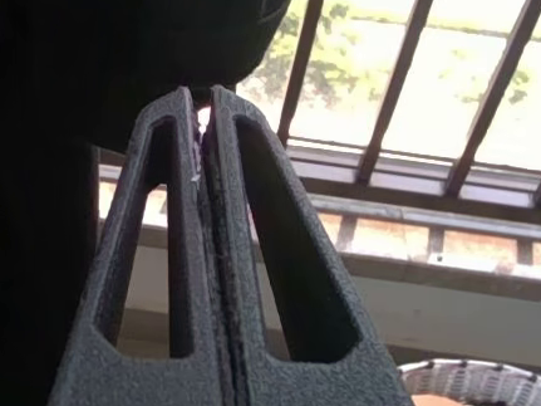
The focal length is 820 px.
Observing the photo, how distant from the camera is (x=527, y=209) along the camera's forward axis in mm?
1235

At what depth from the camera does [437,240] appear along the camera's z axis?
1.229 m

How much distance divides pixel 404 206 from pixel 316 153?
0.148 m

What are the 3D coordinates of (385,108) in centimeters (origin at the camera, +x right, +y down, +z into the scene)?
(14.6, -12.6, 111.8)

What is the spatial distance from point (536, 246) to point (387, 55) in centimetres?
37.1

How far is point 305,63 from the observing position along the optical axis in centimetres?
106.9

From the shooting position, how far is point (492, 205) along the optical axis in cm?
122.5

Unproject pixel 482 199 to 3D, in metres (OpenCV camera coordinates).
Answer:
(0.290, -0.008, 1.224)

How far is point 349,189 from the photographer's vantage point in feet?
3.961

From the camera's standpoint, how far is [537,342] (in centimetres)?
132.6

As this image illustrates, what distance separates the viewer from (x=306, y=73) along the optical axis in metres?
1.124

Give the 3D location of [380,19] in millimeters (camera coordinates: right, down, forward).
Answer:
(134, -233, 1060)

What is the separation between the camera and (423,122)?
3.914ft

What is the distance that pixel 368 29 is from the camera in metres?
1.073
